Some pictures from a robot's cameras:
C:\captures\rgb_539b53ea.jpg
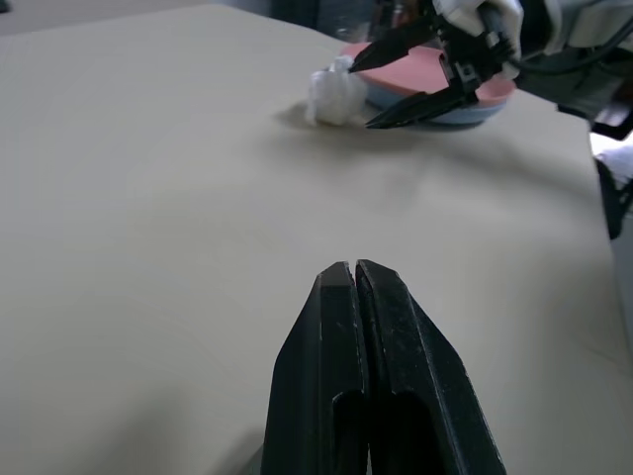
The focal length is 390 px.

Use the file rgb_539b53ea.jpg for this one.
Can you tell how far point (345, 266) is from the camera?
The camera sees point (345, 266) at a depth of 91 mm.
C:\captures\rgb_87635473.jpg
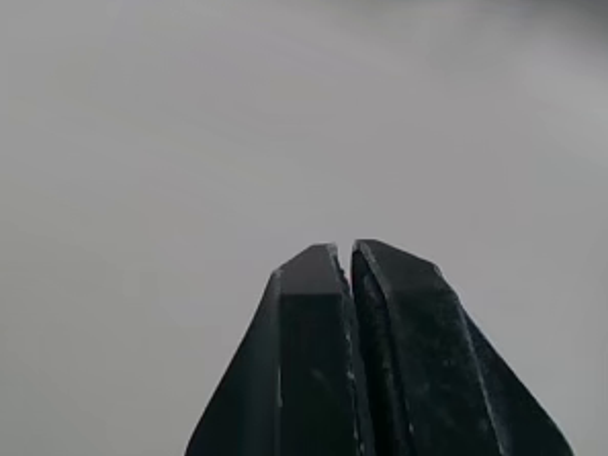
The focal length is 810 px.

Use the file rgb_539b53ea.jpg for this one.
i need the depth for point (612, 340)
The image puts point (612, 340) at a depth of 204 mm.
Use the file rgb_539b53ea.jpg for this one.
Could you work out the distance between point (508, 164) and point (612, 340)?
Taking depth into account, point (508, 164) and point (612, 340) are 183 mm apart.
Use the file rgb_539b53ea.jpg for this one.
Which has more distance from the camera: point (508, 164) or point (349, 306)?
Of point (349, 306) and point (508, 164), the one farther from the camera is point (508, 164).
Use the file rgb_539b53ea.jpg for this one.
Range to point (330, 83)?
The z-distance from the camera to point (330, 83) is 316 mm.
